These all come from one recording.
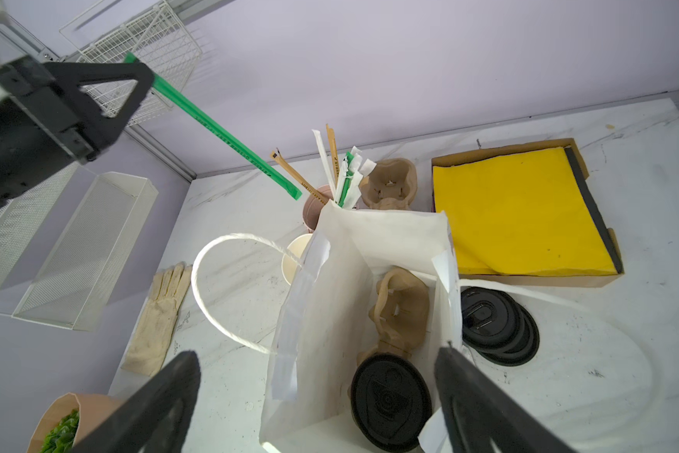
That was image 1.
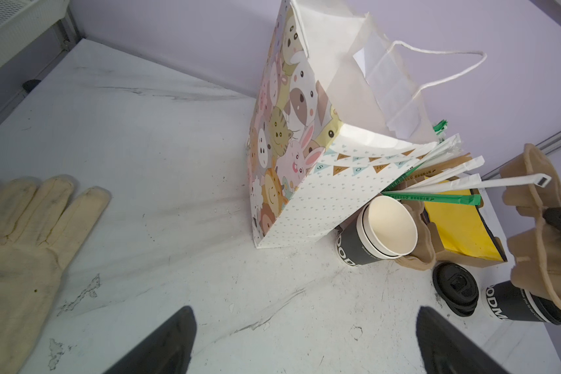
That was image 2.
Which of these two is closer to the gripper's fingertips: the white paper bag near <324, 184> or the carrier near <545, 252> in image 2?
white paper bag

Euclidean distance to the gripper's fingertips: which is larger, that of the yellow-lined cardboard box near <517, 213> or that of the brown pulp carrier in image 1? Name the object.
yellow-lined cardboard box

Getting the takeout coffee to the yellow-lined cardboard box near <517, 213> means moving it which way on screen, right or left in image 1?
right

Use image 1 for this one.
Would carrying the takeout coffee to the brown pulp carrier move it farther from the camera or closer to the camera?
farther

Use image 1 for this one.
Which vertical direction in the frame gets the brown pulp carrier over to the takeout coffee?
down

